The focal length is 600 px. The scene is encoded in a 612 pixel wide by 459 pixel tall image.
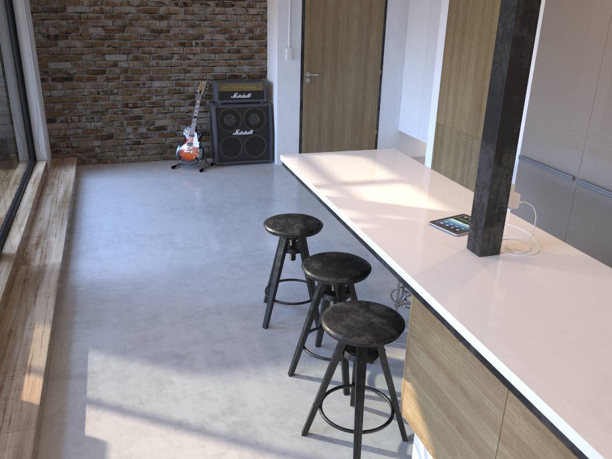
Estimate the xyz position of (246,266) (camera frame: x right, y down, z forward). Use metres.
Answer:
(-0.44, 0.28, 4.45)

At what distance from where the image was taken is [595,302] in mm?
2116

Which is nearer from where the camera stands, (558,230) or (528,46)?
(528,46)

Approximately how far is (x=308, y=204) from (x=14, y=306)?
9.62ft

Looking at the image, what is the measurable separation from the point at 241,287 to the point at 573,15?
275 cm

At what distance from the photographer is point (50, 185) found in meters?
5.82

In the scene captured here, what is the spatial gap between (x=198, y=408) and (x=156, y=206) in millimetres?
3082

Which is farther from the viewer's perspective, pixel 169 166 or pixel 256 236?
pixel 169 166

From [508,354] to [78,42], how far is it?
604cm

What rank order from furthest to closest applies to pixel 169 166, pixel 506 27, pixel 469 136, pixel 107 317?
pixel 169 166
pixel 469 136
pixel 107 317
pixel 506 27

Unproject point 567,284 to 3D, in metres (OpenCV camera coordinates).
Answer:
(0.98, 0.21, 2.24)

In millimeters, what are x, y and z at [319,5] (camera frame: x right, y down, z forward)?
(147, -2441, 6588)

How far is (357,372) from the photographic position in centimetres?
249

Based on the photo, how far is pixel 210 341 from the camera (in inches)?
137

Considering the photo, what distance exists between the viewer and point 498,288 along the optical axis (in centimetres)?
219

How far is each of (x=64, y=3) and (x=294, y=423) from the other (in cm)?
535

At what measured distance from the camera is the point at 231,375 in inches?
125

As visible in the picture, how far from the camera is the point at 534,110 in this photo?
4174 millimetres

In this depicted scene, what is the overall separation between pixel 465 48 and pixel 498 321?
3.50 m

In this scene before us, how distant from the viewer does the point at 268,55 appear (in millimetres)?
7010

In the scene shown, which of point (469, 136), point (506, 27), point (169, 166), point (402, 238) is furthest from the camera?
point (169, 166)

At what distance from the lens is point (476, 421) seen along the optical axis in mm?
1921

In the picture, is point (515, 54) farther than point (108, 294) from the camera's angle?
No
